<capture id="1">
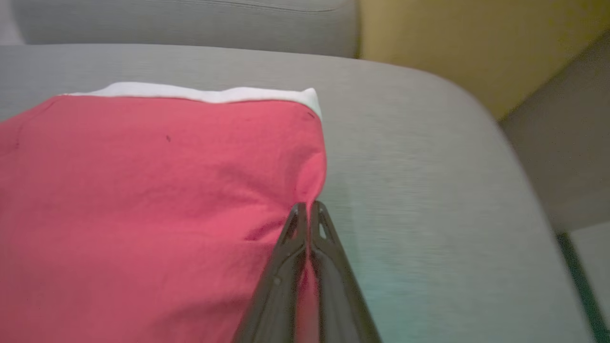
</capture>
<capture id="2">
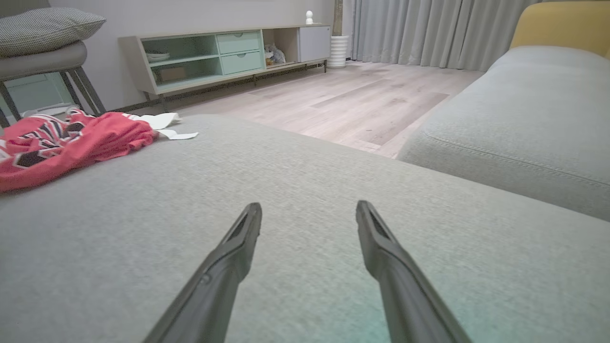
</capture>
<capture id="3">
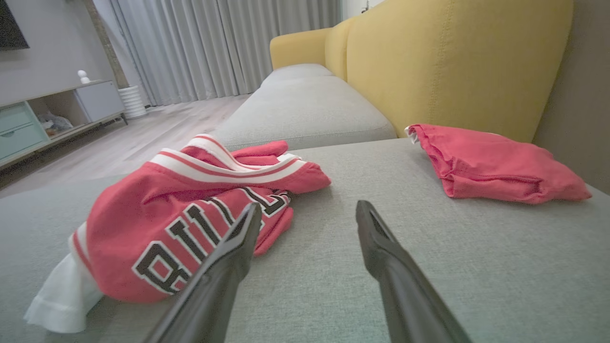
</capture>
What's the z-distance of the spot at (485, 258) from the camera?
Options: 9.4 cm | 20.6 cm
20.6 cm
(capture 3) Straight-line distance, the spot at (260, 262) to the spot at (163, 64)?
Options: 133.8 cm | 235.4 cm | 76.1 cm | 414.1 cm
414.1 cm
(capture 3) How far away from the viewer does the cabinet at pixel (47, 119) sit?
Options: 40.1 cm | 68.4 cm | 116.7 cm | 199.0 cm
199.0 cm
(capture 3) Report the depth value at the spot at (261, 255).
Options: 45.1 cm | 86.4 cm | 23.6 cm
23.6 cm
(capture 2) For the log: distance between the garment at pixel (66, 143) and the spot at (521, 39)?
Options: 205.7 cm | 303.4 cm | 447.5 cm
303.4 cm
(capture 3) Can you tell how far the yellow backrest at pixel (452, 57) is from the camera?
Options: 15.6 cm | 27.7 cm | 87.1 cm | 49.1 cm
49.1 cm
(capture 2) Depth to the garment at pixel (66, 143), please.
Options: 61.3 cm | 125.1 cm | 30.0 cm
30.0 cm
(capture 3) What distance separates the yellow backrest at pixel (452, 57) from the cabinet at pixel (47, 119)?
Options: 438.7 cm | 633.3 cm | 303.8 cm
303.8 cm
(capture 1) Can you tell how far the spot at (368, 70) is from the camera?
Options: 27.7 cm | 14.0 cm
27.7 cm
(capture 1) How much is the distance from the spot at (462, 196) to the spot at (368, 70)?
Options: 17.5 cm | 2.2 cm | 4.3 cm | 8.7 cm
17.5 cm
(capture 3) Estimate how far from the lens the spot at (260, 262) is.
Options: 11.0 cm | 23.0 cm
23.0 cm
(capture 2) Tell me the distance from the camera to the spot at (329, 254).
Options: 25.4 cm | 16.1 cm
16.1 cm
